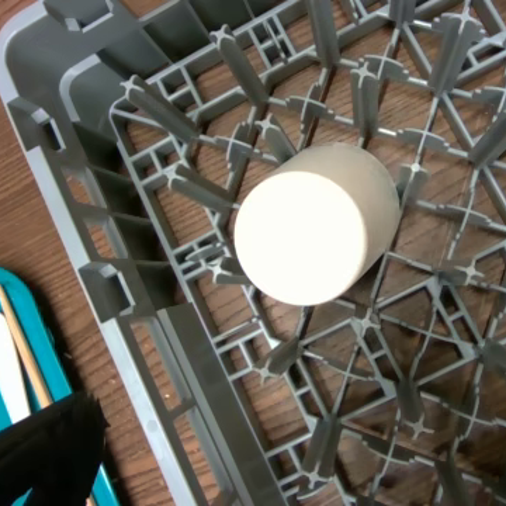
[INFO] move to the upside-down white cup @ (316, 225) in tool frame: Right by 0.0 cm, up by 0.4 cm, forward by 9.9 cm.
